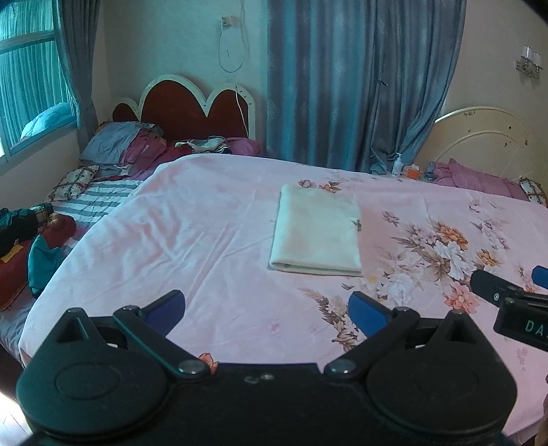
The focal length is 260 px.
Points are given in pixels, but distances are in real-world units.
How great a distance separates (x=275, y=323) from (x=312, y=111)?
5.324 ft

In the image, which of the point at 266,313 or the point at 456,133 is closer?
the point at 266,313

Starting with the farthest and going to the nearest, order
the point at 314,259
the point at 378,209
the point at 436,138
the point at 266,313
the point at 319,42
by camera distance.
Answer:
the point at 436,138, the point at 319,42, the point at 378,209, the point at 314,259, the point at 266,313

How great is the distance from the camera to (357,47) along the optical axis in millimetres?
1284

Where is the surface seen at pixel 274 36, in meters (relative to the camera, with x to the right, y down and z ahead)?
(0.048, -1.333, 1.349)

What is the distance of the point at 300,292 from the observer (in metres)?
0.44

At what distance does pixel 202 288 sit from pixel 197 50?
1913 millimetres

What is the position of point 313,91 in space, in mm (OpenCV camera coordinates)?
(317, -977, 1544)

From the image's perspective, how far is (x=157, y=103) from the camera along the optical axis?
5.911 ft

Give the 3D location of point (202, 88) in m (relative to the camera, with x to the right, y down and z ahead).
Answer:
(-0.510, -1.127, 1.718)

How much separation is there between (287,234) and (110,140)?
181.9 centimetres

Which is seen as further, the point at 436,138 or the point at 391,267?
the point at 436,138

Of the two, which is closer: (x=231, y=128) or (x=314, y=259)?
(x=314, y=259)

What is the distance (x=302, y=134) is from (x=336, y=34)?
0.80 meters

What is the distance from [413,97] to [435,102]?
168mm

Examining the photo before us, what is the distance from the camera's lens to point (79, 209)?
125.0cm

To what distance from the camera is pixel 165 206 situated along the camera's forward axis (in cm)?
63.0

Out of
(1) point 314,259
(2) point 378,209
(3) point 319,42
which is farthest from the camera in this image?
(3) point 319,42

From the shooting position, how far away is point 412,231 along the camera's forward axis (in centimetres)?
57.4

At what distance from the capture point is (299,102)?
160.9 centimetres

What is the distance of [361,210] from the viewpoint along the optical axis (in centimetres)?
64.0

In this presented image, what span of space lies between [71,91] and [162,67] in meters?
0.83

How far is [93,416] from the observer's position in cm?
3.5
